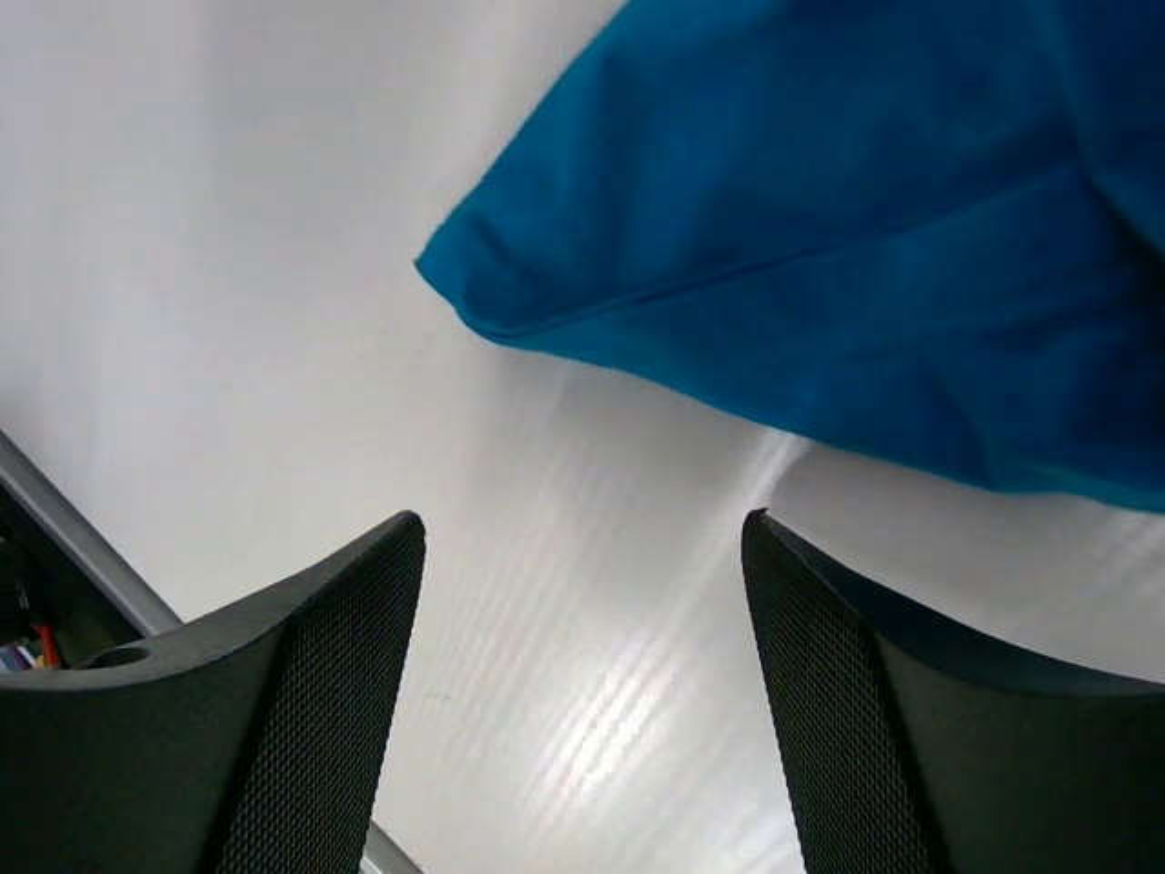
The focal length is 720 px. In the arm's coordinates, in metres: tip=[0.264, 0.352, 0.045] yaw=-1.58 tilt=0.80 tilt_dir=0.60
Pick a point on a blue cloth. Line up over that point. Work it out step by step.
Blue cloth: pixel (860, 223)
Going straight down, the gripper lands at: (647, 481)
Error right in the image: about 0.046 m
Error up in the image: about 0.059 m
Image right, in the arm's axes = (cos(yaw), sin(yaw)) = (cos(-1.58), sin(-1.58)) = (-0.009, -1.000)
Image up, in the arm's axes = (-sin(yaw), cos(yaw)) = (1.000, -0.009)
Move = error right * image right + error up * image up = 0.046 * (-0.009, -1.000) + 0.059 * (1.000, -0.009) = (0.059, -0.047) m
New position = tip + move = (0.264, 0.352) + (0.059, -0.047) = (0.323, 0.305) m
Length of the move = sqrt(0.059^2 + (-0.047)^2) = 0.075 m
Lined up already (within 0.02 m)? 0.075 >= 0.02, so no
